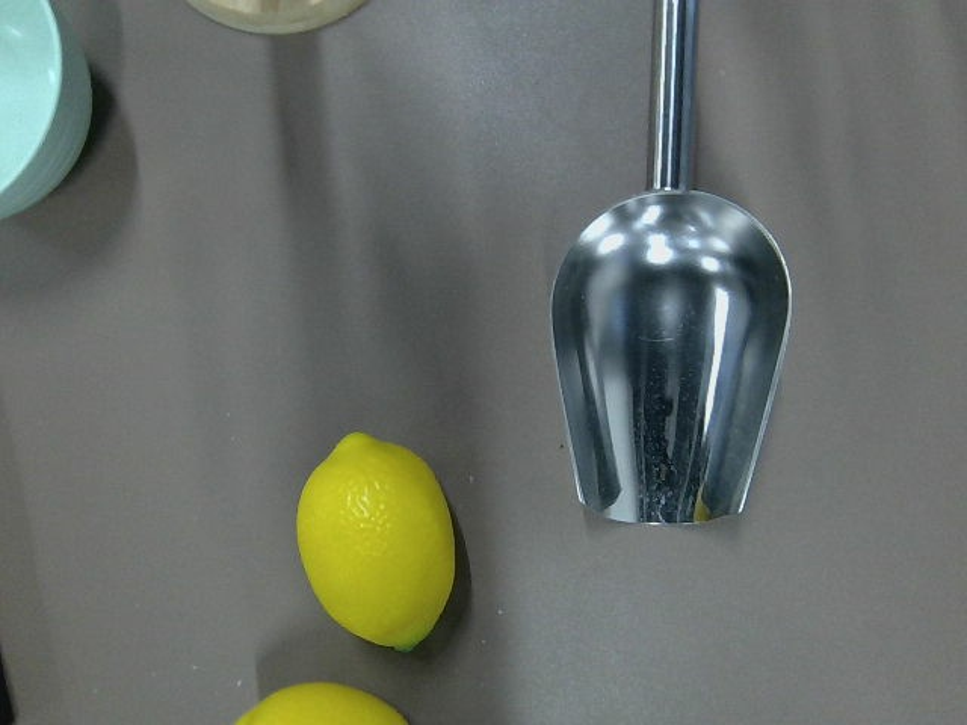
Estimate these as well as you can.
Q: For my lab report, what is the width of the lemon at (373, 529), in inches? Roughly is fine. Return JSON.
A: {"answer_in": 3}
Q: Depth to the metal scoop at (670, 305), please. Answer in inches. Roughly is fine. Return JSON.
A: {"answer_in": 12}
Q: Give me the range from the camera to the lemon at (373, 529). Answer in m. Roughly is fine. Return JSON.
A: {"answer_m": 0.28}
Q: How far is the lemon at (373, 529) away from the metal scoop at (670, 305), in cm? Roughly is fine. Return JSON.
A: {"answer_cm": 15}
